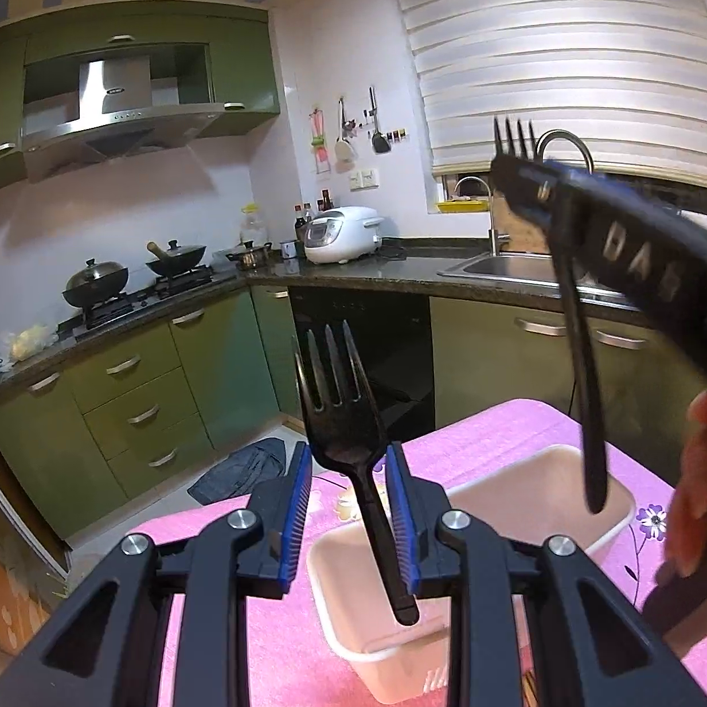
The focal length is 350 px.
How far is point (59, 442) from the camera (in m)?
0.975
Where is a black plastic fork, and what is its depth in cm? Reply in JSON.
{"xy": [345, 431], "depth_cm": 12.9}
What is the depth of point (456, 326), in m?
0.863
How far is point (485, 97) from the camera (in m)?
1.003
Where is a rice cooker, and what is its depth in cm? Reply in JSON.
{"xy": [342, 234], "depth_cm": 123.6}
